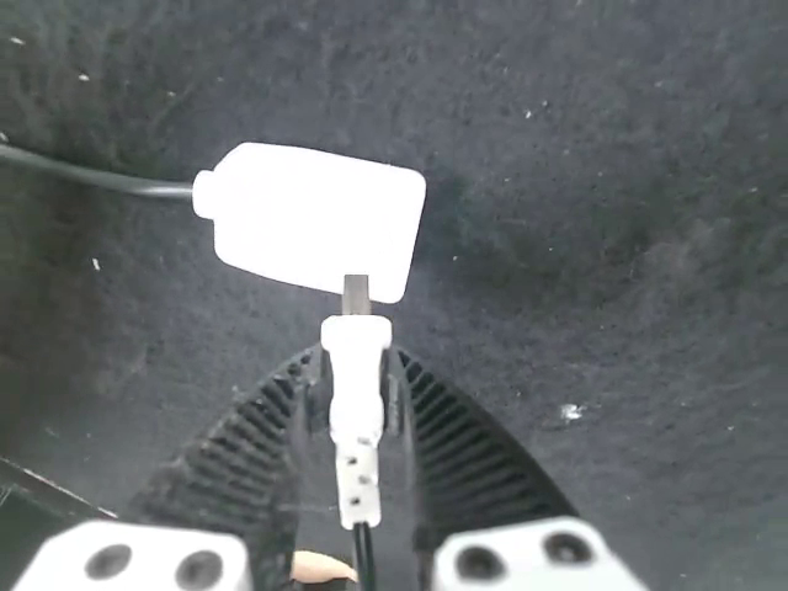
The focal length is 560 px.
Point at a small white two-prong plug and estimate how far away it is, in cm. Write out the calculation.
Position in the image: (353, 413)
Edges: (329, 422), (384, 422)
Size in pixels = 384 - 329 = 55 px
Real size ≈ 1.2 cm
Depth = focal length * real size / size in pixels = 560 * 1.2 / 55 = 12.2 cm
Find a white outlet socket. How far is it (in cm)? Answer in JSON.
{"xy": [313, 234], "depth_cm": 13.2}
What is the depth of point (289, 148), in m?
0.14
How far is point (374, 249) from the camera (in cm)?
13.1
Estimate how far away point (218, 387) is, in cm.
19.4
